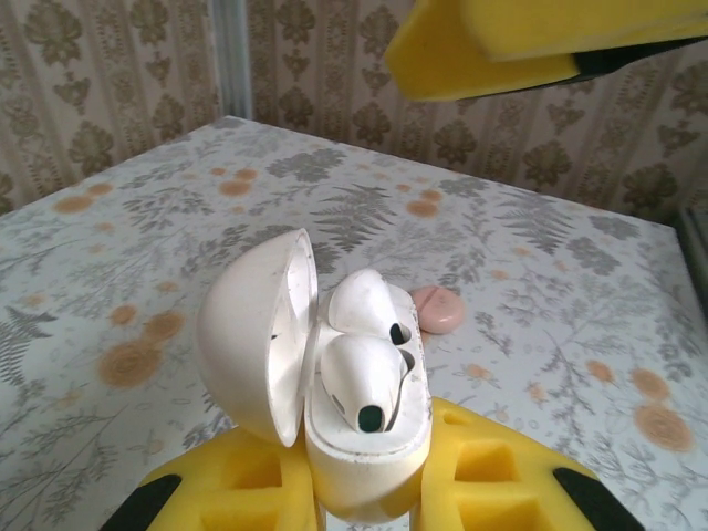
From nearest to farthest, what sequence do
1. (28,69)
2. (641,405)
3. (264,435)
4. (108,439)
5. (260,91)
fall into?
1. (264,435)
2. (108,439)
3. (641,405)
4. (28,69)
5. (260,91)

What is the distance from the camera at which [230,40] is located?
70.6 centimetres

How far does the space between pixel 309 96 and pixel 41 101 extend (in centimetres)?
38.5

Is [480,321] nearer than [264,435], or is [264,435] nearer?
[264,435]

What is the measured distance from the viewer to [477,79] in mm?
121

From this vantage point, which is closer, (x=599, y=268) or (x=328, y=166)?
(x=599, y=268)

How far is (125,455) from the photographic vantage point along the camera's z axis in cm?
26.8

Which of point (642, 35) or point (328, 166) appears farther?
point (328, 166)

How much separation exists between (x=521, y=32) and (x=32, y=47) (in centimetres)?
57.2

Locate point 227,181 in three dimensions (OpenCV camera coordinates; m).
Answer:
(-0.170, -0.110, 0.562)

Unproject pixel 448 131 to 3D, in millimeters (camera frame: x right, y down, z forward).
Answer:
(141, -210, 669)

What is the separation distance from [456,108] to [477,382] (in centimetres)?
45.5

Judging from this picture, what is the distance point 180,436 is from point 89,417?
0.065m

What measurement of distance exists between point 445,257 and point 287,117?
0.456 metres

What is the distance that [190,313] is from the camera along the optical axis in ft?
1.215

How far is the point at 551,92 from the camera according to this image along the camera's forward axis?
1.914 ft

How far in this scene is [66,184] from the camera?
0.538m

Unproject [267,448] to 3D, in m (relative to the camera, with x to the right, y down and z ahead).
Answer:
(-0.015, 0.030, 0.070)

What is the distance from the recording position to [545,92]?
1.923 feet

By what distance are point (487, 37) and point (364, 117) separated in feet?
2.177

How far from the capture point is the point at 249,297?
0.067 metres

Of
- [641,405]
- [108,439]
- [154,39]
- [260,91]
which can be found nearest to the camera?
[108,439]

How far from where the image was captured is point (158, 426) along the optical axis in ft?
0.936
